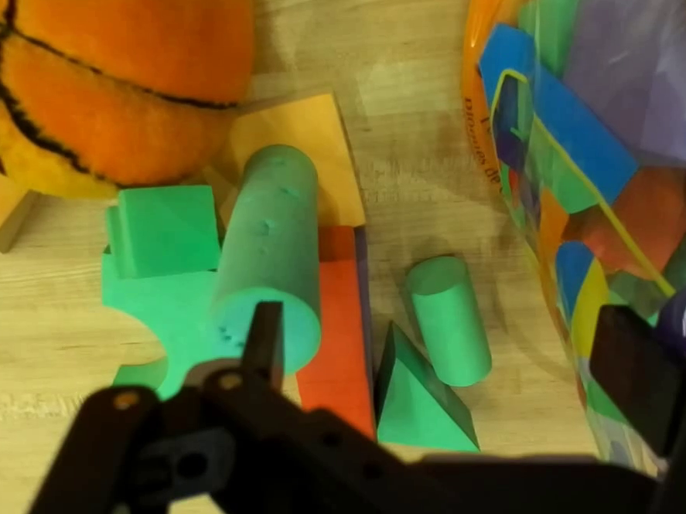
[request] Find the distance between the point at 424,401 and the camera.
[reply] 35.0 centimeters
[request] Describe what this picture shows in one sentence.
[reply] A black robotic gripper hovers over colorful toy blocks on a light wooden surface, with an orange plush ball with black lines at the upper left and a clear bag of more blocks at the right.
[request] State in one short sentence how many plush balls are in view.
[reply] There is one plush ball.
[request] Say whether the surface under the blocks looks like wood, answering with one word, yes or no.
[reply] Yes
